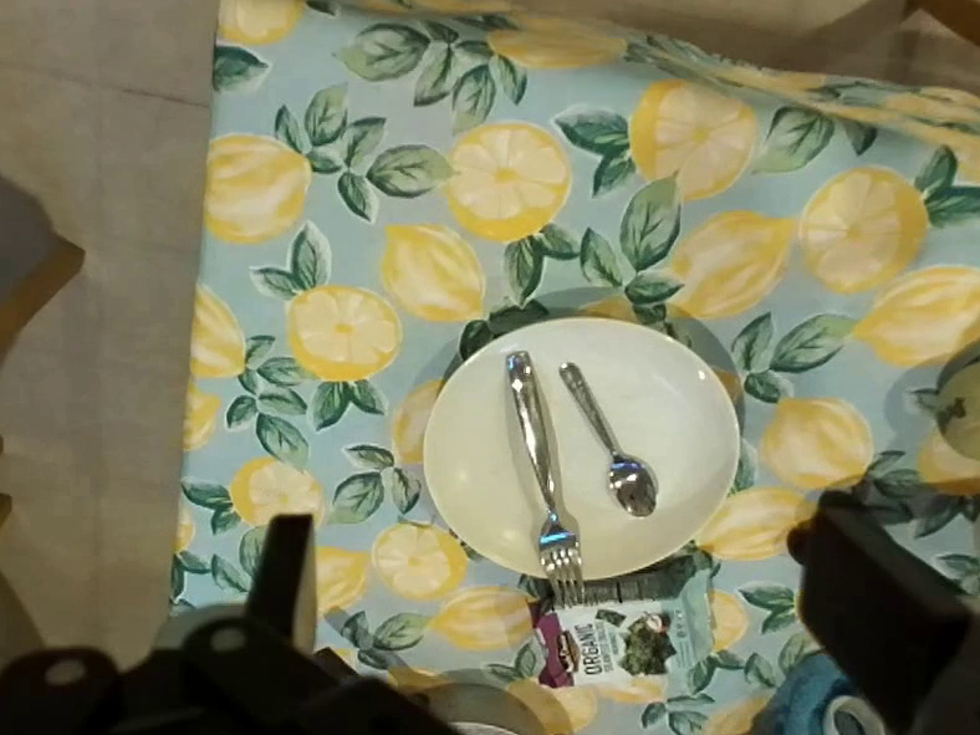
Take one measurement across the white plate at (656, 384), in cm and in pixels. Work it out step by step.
Actual size ≈ 21.8 cm
Opposite edges: (426, 437), (737, 458)
Size in the image = √((737 − 426)² + (458 − 437)²) = 312 px
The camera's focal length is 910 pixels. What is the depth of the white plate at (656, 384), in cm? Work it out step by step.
Depth = focal length × actual size / size in the image = 910 × 21.8 / 312 = 63.6 cm
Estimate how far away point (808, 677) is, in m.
0.738
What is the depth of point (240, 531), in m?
0.742
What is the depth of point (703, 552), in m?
0.711
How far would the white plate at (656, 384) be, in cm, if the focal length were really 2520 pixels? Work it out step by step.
Depth = focal length × actual size / size in the image = 2520 × 21.8 / 312 = 176.1 cm
